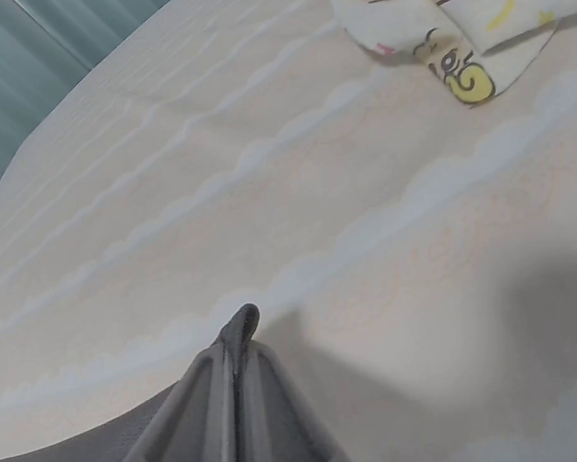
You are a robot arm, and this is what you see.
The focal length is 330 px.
[request] Depth of the spot at pixel x=191, y=235 from the viewer?
[reply] approx. 16.1 cm
[request] The spot at pixel x=191, y=235 to the spot at pixel x=91, y=51, how far?
[reply] approx. 146.5 cm
[request] What is the distance between the camera and the spot at pixel x=126, y=108?
[reply] approx. 34.6 cm
[request] Estimate the camera's range to the spot at pixel x=331, y=333.
[reply] approx. 10.3 cm
[request] Distance from camera to the spot at pixel x=488, y=363: does it exceed 5.3 cm?
[reply] yes
